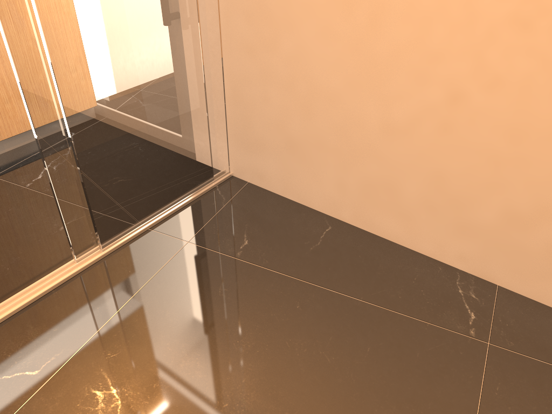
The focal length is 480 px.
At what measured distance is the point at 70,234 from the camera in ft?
6.61

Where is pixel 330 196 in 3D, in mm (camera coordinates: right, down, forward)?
(269, -52, 2349)

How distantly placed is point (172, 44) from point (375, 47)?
2.84 ft

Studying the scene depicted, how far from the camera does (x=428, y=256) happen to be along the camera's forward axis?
215cm

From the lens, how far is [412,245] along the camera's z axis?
7.17ft

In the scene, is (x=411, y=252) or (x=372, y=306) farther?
(x=411, y=252)

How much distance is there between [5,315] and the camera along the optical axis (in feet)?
6.06

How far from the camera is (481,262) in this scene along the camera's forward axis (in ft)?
6.58

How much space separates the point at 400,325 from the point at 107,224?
1.31 meters

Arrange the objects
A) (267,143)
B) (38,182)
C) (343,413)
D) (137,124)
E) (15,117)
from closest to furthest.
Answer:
1. (343,413)
2. (137,124)
3. (267,143)
4. (38,182)
5. (15,117)

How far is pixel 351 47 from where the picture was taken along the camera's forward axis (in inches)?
75.1

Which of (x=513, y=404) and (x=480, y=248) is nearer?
(x=513, y=404)

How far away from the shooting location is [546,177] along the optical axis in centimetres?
168

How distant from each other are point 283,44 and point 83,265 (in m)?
1.30

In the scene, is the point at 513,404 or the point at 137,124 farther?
the point at 137,124

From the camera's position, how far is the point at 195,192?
2.54 meters

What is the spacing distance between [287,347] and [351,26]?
1251mm

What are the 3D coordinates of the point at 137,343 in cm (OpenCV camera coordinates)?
(-51, 50, 176)

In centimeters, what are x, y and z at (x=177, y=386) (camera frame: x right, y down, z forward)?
(-33, 61, 161)

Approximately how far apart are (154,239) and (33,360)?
74 centimetres

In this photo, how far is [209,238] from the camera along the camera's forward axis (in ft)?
7.42

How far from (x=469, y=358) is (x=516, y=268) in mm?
458

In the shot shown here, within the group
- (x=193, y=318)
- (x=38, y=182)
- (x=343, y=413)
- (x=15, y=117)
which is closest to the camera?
(x=343, y=413)
